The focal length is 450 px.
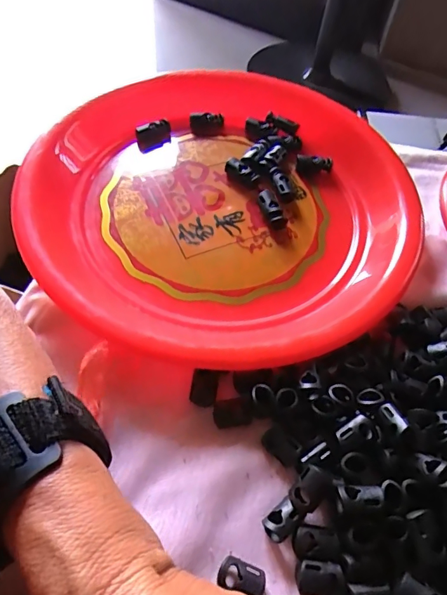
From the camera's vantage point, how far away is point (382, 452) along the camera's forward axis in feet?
0.72

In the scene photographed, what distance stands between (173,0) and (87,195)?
1.43 metres

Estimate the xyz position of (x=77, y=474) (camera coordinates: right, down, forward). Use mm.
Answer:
(-52, 63, 161)

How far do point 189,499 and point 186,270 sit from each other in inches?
5.38

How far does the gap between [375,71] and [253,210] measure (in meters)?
1.29

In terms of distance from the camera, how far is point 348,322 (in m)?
0.25

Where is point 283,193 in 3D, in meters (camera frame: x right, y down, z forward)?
(0.042, -0.074, 0.319)

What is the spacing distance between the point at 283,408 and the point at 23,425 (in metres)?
0.12

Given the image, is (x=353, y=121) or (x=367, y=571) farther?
(x=353, y=121)

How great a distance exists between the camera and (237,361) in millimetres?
231

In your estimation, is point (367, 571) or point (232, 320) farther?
point (232, 320)

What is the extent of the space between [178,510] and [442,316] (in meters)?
0.19

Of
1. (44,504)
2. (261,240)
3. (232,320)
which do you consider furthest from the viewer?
(261,240)

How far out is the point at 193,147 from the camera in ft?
1.16

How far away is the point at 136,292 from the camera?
0.27 meters

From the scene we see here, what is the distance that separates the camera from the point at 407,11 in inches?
48.12

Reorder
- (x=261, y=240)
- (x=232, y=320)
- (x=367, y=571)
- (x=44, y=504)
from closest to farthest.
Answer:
1. (x=44, y=504)
2. (x=367, y=571)
3. (x=232, y=320)
4. (x=261, y=240)

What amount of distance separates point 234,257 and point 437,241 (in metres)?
0.14

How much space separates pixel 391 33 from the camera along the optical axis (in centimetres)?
127.3

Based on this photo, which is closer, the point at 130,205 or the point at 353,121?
the point at 130,205

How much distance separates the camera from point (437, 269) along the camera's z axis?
30.0cm

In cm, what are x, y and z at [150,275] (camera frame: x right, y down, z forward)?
(-4.6, -1.4, 28.2)

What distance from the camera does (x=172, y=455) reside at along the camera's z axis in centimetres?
22.7
